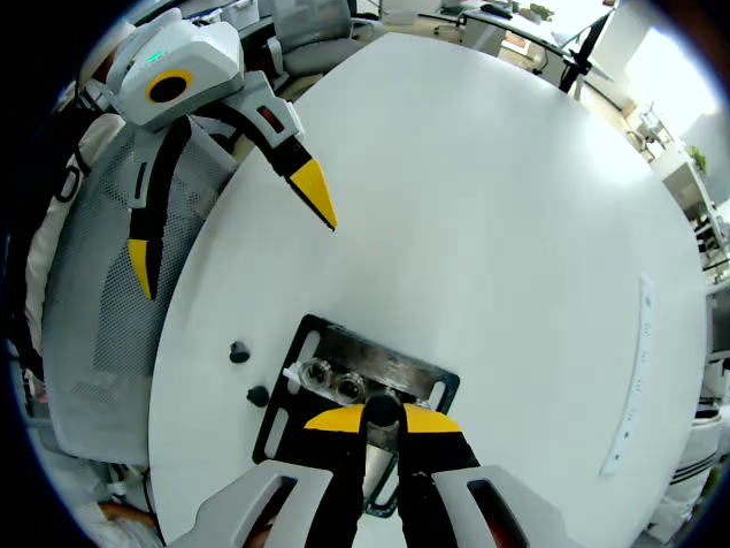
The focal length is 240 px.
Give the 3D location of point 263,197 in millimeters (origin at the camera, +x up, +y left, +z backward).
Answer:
(82, 107, -235)

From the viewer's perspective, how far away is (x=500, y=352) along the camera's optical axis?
0.585 feet

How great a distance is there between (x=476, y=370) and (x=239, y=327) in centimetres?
21.0

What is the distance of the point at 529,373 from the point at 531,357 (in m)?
0.015

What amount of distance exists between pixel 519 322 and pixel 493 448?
0.118m

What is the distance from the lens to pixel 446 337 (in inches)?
7.31

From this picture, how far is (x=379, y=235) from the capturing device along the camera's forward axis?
21.4 centimetres

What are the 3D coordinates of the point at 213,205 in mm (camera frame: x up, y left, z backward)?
(89, 191, -257)

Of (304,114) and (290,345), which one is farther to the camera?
(304,114)

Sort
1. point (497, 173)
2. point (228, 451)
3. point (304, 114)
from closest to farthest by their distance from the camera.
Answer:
point (228, 451)
point (497, 173)
point (304, 114)

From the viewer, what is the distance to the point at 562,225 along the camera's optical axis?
209 mm

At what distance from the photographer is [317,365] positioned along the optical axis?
0.139 meters

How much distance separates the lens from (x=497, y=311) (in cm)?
18.9

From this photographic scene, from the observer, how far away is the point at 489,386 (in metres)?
0.171

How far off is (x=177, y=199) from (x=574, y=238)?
0.472 m

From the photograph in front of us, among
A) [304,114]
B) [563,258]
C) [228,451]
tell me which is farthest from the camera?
[304,114]

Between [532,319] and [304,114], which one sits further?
[304,114]

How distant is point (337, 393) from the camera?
0.132 meters

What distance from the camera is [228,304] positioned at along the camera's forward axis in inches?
8.05

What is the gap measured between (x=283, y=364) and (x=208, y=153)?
0.252 meters

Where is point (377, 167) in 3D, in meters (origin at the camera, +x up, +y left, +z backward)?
(0.110, -0.012, -0.236)

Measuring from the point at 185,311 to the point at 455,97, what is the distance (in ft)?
1.454

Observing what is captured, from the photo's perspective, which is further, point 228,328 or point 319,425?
point 228,328
